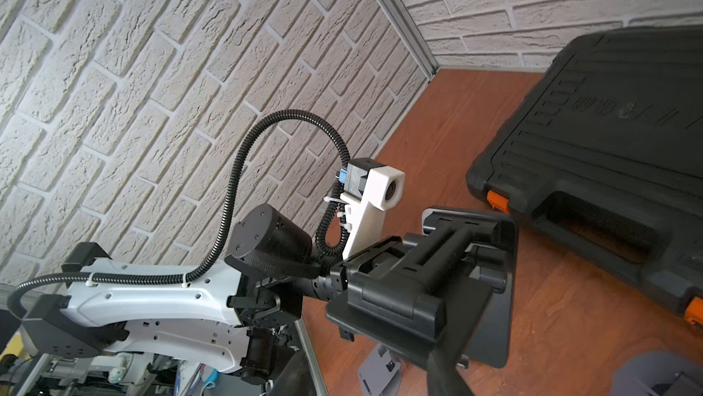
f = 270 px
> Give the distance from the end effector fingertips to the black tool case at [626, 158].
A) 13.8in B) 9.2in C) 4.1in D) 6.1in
A
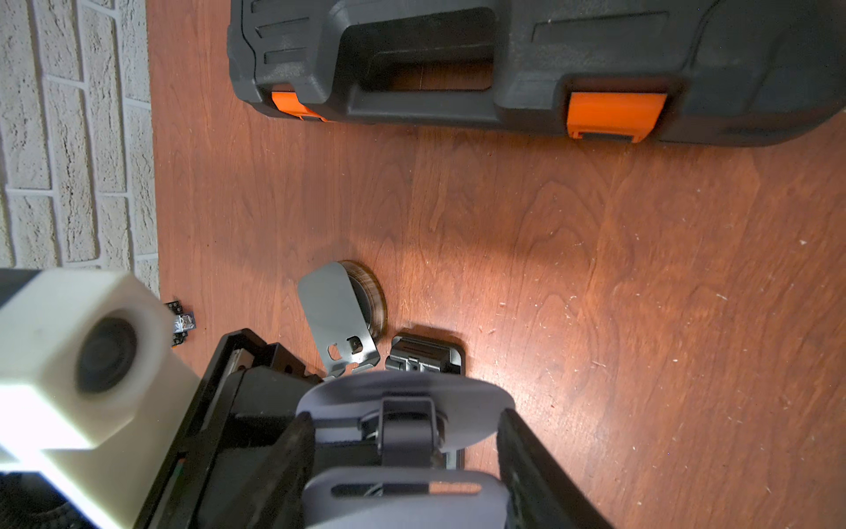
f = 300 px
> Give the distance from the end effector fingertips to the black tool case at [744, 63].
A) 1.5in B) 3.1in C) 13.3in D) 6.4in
D
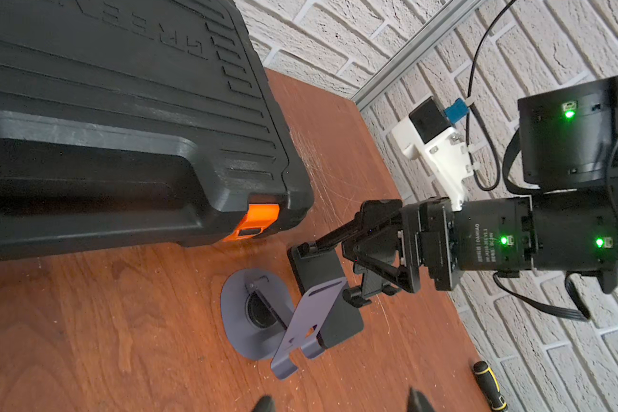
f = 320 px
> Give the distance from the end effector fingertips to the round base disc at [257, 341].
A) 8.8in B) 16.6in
A
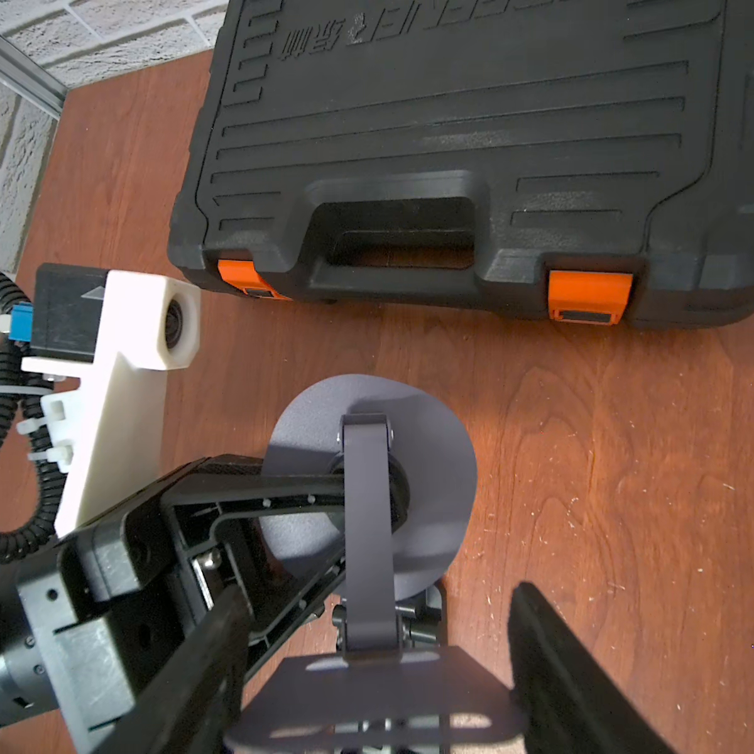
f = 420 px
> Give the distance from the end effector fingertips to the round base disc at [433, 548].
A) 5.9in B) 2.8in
B
